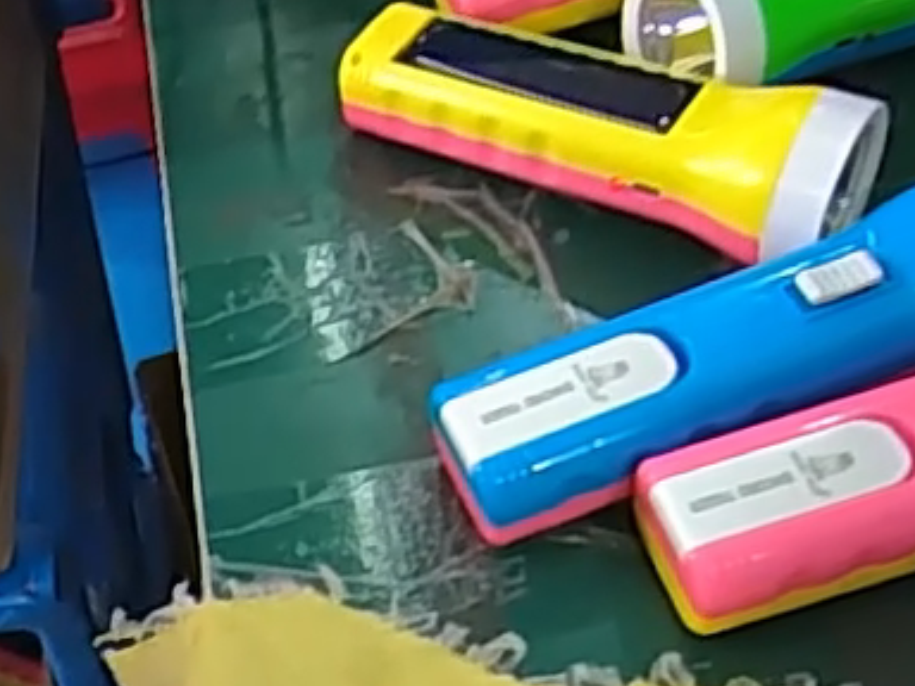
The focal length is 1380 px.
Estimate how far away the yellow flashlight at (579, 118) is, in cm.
41.8
